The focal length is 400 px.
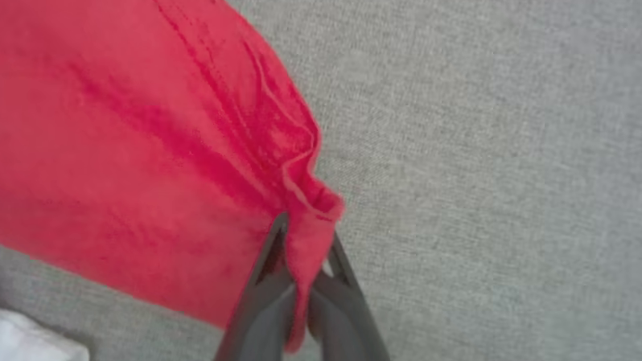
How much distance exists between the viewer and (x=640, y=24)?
16.9 centimetres

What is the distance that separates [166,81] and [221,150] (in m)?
0.031

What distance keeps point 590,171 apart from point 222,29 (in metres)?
0.148

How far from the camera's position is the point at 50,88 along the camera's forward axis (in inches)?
4.97

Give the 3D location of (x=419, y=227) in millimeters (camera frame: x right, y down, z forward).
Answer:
(36, 17, 148)

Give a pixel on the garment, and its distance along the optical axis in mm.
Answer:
[54,100], 126 mm

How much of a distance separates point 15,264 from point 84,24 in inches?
3.52

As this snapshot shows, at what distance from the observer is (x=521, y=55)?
0.159 metres

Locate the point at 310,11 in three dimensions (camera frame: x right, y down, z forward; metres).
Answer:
(-0.004, -0.063, 0.149)

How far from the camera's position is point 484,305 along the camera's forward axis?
151 mm

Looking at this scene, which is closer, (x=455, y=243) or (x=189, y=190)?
(x=189, y=190)

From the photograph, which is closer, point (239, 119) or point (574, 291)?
point (239, 119)

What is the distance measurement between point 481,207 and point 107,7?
15.2cm

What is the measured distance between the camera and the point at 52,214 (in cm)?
12.2

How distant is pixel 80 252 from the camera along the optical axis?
12.4 cm

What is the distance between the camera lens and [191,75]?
13.2cm

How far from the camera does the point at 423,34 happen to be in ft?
0.507
